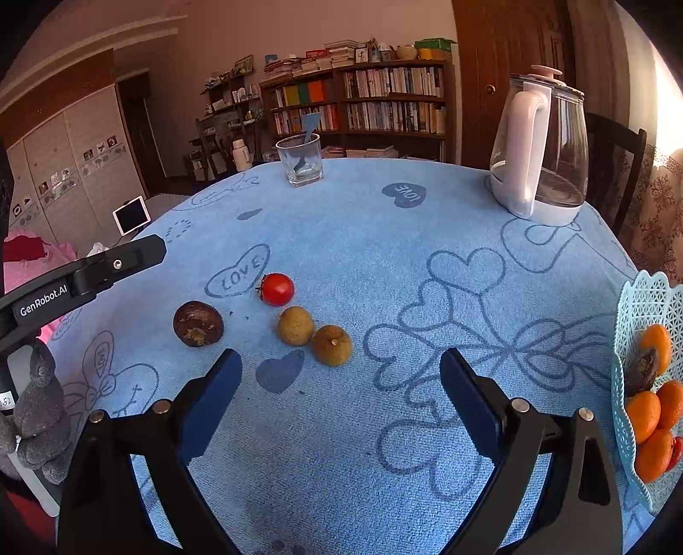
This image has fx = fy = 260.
the dark brown fruit at (197, 323) ↔ the spoon at (299, 164) distance (cm): 31
width of the red tomato in scene (cm): 3
